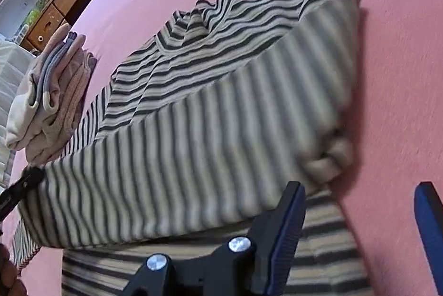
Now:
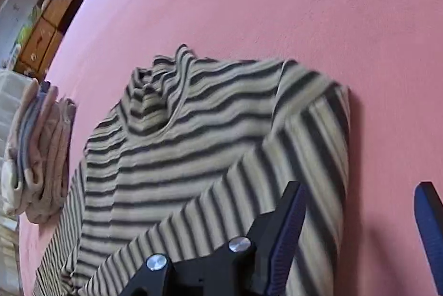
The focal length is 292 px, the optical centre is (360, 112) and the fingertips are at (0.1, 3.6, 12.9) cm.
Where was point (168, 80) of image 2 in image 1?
[210, 11]
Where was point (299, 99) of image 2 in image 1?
[318, 4]
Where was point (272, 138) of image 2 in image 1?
[300, 21]
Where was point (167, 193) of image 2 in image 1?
[201, 77]
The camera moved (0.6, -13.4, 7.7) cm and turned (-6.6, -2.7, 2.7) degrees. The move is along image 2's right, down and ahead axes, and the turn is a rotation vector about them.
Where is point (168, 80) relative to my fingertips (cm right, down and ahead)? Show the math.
Match in image 1: (210, 11)
Lens distortion: too large to triangulate
Estimated depth ≈ 25.6 cm
Right of the camera ≈ -20.0 cm
Down from the camera ≈ -3.4 cm
Offset = (right, down, depth) - fingertips = (-20.0, -3.4, 25.6) - (0.1, 3.6, 12.9) = (-20.1, -7.0, 12.7) cm
Between the fingers? no
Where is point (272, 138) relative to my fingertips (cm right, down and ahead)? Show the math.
Match in image 1: (300, 21)
Lens distortion: small
Corrected for the turn = (300, 21) rotated by (6.6, 2.7, -2.7) degrees = (307, -14)
Disparity in y = -14 - 138 = -152 px
Pixels from centre = -14 - 112 = -126 px
Depth = (focal length * move down - pixels from centre * move ahead) / disparity = (292 * (-13.4) - (-126) * 7.7) / (-152) = (-3912.8 - (-970.2)) / (-152) = -2942.6 / (-152) = 19.4 cm
Right of the camera ≈ -6.0 cm
Down from the camera ≈ 1.7 cm
Offset = (right, down, depth) - fingertips = (-6.0, 1.7, 19.4) - (0.1, 3.6, 12.9) = (-6.1, -1.9, 6.5) cm
Between the fingers? no
